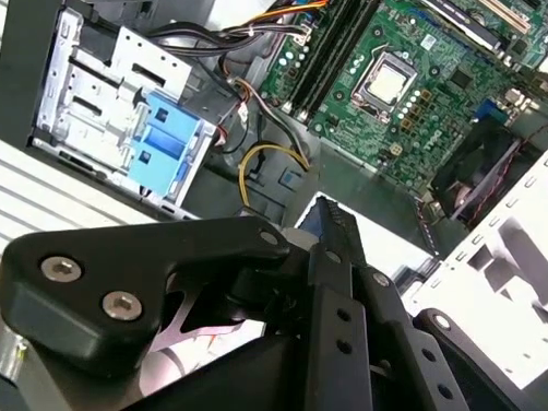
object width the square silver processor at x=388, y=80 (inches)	1.9
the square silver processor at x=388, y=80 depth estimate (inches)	18.5
